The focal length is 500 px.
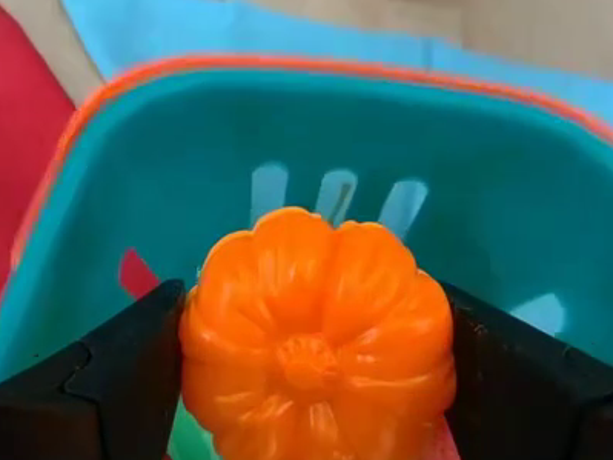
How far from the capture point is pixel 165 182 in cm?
16.1

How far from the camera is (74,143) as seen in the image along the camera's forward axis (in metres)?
0.13

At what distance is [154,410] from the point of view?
77mm

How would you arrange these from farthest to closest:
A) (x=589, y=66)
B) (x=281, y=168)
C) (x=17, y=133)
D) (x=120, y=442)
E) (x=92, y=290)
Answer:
1. (x=589, y=66)
2. (x=17, y=133)
3. (x=281, y=168)
4. (x=92, y=290)
5. (x=120, y=442)

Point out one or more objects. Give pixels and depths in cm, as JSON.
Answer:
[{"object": "orange toy pumpkin", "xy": [315, 346], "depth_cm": 8.6}]

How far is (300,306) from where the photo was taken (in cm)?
8.5

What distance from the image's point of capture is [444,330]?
90mm

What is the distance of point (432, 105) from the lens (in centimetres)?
15.4

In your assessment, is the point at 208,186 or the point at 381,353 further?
the point at 208,186

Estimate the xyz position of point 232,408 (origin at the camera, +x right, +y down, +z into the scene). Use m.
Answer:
(-0.013, 0.031, 0.086)

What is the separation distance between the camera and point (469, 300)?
9.7cm

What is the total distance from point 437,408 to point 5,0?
31.5cm

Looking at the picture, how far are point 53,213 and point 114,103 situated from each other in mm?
37

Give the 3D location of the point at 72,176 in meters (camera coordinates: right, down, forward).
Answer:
(-0.059, -0.014, 0.121)

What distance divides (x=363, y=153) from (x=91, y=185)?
93mm

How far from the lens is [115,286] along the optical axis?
0.493 ft

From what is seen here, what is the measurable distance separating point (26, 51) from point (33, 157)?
0.216 feet

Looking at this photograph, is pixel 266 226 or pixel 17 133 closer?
pixel 266 226
